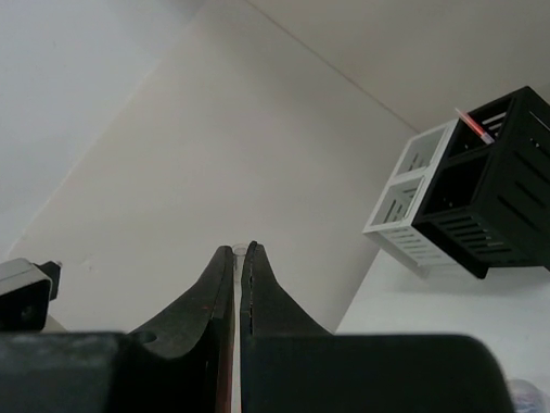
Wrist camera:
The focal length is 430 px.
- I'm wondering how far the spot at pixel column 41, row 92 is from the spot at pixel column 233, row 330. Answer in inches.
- 31.2 in
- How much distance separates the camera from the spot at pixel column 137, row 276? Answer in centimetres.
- 73.4 cm
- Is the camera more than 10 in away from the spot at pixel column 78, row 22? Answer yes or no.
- yes
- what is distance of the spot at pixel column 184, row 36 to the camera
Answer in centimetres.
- 81.0 cm
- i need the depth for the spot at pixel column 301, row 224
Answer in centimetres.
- 83.6 cm
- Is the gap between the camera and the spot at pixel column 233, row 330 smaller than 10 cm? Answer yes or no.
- yes
